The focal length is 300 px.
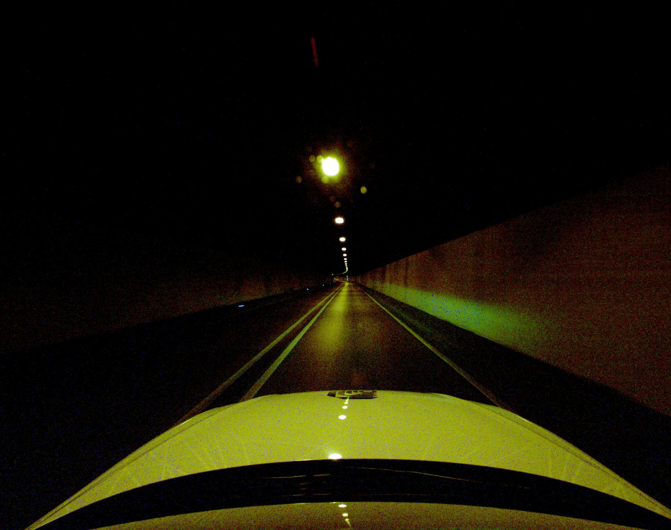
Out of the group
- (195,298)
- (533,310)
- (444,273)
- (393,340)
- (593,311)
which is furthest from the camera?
(195,298)

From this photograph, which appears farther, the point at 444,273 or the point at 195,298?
the point at 195,298

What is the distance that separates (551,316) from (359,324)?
6.40m

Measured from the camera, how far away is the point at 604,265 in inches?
145

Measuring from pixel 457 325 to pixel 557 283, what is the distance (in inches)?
172

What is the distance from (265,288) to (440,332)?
17346mm

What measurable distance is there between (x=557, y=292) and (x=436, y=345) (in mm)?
2917

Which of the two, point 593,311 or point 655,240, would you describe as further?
point 593,311

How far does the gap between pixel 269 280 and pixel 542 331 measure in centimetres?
2117

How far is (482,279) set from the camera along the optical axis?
7.11 metres

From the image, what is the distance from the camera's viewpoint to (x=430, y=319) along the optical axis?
1061cm

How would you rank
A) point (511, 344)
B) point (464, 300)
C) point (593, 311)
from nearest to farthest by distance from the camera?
point (593, 311)
point (511, 344)
point (464, 300)

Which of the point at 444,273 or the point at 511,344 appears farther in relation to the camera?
the point at 444,273

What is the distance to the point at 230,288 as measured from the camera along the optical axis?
53.7 ft

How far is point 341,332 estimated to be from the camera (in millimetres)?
8871

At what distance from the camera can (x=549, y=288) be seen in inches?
185

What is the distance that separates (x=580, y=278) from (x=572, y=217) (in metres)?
0.89

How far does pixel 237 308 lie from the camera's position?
48.7 feet

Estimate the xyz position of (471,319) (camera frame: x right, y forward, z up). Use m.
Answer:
(3.55, 7.69, -1.40)

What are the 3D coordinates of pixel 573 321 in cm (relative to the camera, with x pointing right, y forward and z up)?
(339, 413, -79)

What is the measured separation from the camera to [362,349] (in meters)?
6.60

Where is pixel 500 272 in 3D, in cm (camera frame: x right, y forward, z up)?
(351, 629, -17)

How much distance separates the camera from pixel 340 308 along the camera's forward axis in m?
16.2
